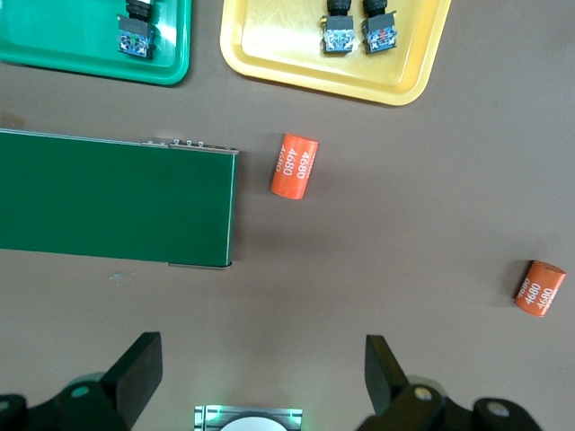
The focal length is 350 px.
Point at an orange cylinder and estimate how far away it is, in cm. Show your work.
Position in the image: (295, 167)
Edge pixels: (285, 196), (302, 138)
Size in pixels = √((302 − 285)² + (196 − 138)²) = 60 px
True size ≈ 8.1 cm
Distance from the camera = focal length × true size / size in pixels = 350 × 8.1 / 60 = 47.2 cm
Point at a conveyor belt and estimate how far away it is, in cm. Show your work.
Position in the image: (118, 198)
Edge pixels: (111, 257), (119, 141)
Size in pixels = √((119 − 111)² + (257 − 141)²) = 116 px
True size ≈ 15.0 cm
Distance from the camera = focal length × true size / size in pixels = 350 × 15.0 / 116 = 45.3 cm
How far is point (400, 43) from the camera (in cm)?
45.0
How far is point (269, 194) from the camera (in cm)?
50.8
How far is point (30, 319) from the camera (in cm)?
55.3
